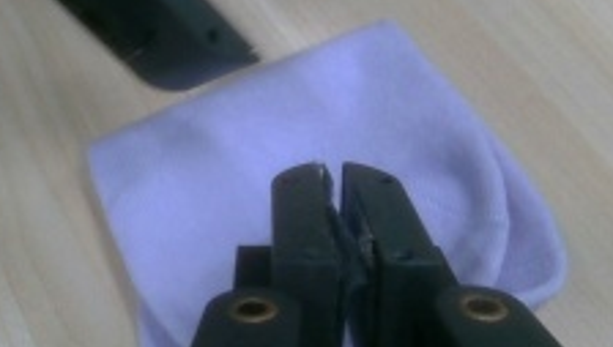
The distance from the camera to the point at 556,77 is 0.167 m.
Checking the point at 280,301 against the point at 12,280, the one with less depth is the point at 280,301.
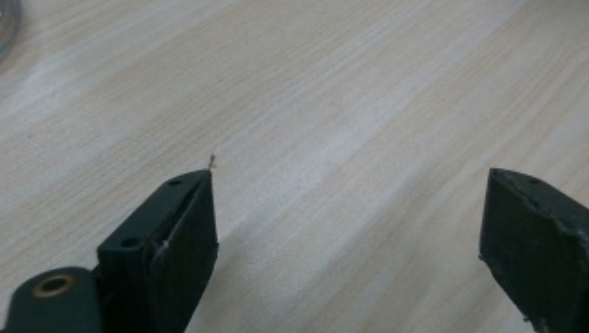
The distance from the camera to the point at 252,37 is 0.154 m.
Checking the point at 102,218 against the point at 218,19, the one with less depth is the point at 102,218.
